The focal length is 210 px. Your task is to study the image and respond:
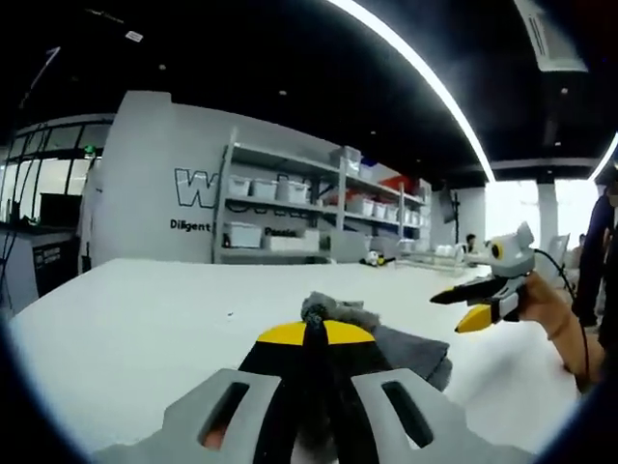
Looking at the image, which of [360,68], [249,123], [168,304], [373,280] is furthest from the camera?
[249,123]

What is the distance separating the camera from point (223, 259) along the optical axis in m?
2.39

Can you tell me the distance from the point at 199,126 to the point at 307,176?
5.923ft

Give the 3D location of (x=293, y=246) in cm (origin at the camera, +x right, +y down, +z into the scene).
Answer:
(-25.2, 17.7, 253.8)

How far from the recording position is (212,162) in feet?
7.64

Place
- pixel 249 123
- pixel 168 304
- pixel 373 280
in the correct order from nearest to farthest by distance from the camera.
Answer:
pixel 168 304, pixel 373 280, pixel 249 123

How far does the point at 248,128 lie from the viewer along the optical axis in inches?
101.46

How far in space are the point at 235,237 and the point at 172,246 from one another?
856 millimetres

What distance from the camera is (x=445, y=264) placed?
94.6 cm

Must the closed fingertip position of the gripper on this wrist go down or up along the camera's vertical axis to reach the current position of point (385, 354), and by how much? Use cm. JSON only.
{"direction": "down", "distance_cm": 9.7}

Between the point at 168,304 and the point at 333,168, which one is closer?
the point at 168,304

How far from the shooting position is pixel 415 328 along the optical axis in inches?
13.66

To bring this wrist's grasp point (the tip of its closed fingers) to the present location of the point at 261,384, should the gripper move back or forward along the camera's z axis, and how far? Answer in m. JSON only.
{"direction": "back", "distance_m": 0.072}

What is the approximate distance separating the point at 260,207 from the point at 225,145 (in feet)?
3.26

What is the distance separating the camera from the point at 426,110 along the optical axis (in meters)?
2.35

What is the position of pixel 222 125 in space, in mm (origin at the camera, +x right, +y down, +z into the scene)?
(-1244, -1457, 2343)

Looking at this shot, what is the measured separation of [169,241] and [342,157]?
2.49 m

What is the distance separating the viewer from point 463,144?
119.49 inches

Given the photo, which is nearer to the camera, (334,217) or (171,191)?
(171,191)

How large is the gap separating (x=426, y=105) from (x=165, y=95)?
3623mm

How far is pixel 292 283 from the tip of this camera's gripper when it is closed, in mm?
603

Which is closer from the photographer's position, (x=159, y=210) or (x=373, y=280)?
(x=373, y=280)

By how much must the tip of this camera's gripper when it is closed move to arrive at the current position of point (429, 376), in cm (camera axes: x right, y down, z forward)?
(13.0, 10.9, 3.2)

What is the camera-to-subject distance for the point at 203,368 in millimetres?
184

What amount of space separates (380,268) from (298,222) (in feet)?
6.56

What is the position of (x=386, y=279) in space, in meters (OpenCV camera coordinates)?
(0.322, 0.211, 0.843)

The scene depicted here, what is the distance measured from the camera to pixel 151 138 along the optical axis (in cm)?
172.4
